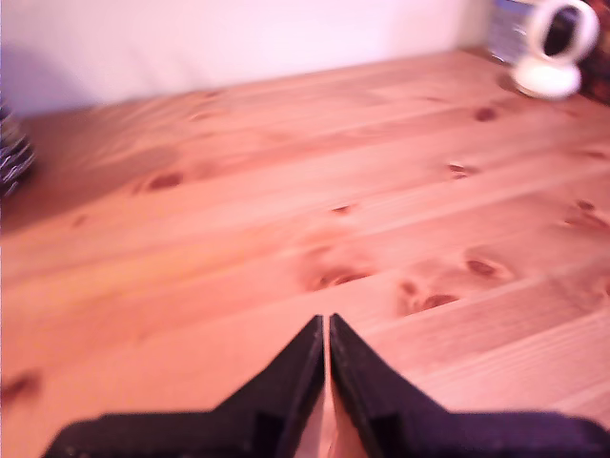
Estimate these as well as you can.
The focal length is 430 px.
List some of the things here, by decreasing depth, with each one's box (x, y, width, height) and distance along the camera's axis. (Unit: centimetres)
1. translucent plastic container: [488, 0, 45, 64]; 67.7 cm
2. white round camera: [512, 0, 88, 99]; 57.8 cm
3. dark patterned object: [580, 0, 30, 104]; 57.8 cm

